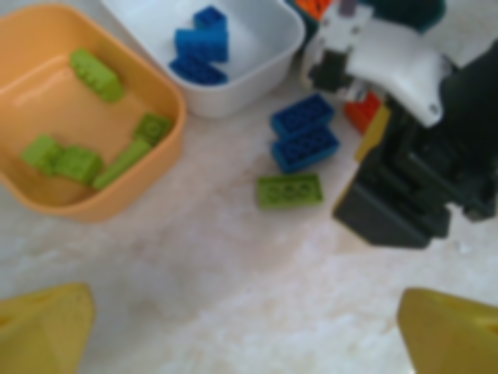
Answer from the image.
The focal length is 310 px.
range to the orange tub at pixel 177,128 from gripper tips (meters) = 0.203
